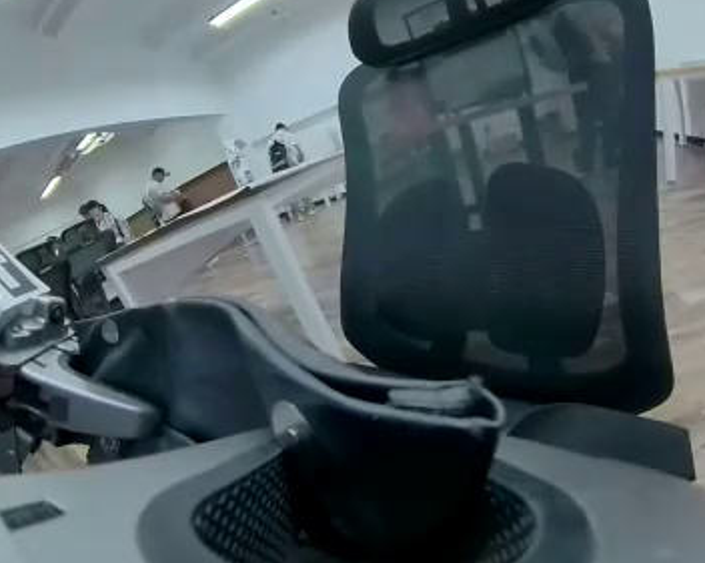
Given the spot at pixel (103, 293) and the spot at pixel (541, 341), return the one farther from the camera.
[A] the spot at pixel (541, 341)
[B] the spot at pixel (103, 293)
B
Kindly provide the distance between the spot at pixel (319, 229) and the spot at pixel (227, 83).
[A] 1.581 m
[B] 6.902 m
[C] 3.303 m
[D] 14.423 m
C
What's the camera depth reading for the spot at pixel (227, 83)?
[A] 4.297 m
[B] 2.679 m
A
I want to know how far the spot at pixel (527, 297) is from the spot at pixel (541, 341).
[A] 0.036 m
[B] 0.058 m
B
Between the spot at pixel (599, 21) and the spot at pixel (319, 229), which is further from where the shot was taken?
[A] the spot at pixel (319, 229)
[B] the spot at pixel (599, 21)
A
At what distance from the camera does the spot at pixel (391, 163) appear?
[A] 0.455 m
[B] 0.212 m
A
